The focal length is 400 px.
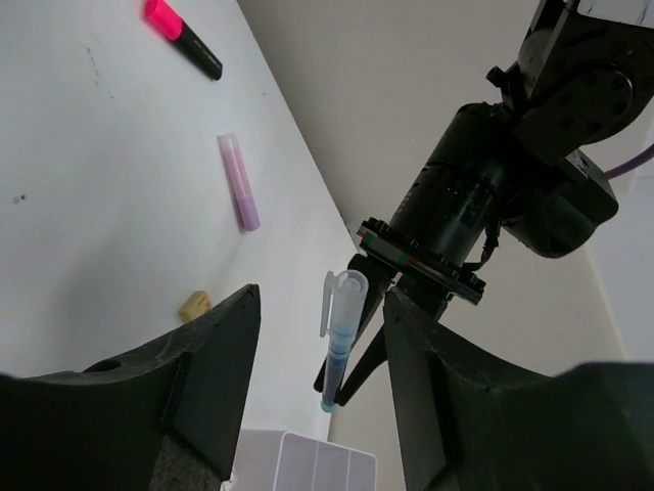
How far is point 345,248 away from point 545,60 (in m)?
0.67

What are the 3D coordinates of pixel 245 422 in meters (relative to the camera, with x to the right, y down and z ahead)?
(-0.108, 0.216, 0.479)

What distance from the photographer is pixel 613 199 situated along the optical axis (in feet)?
0.85

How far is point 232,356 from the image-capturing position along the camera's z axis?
11.1 cm

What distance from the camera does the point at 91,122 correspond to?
309mm

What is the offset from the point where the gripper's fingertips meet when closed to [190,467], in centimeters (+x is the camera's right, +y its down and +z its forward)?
(-2.4, 2.7, -6.8)

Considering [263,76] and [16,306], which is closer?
[16,306]

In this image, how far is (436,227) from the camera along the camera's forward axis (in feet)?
0.83

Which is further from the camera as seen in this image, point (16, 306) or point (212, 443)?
point (16, 306)

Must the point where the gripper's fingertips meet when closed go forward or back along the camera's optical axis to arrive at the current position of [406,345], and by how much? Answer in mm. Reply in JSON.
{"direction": "back", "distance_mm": 50}

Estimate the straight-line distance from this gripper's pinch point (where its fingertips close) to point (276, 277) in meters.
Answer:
0.43

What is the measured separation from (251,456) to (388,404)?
34.8 cm

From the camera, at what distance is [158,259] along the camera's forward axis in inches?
14.41

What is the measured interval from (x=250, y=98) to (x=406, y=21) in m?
0.24

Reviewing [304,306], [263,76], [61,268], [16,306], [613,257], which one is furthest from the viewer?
[613,257]

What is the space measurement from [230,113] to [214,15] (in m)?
0.11

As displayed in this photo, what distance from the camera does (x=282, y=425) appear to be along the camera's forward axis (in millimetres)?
560

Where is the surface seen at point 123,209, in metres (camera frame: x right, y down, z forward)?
(-0.178, -0.028, 0.332)

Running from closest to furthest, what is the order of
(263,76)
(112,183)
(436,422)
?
1. (436,422)
2. (112,183)
3. (263,76)

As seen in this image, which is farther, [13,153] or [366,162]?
[366,162]

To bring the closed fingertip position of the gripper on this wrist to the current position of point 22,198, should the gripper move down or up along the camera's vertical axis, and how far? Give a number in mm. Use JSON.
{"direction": "up", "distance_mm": 48}

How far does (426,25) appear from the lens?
56.0 cm

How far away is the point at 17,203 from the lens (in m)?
0.26

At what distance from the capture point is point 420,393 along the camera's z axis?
0.08 metres

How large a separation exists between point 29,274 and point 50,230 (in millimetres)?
33

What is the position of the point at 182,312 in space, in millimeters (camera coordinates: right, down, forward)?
(-148, 67, 385)

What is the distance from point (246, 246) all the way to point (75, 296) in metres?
0.23
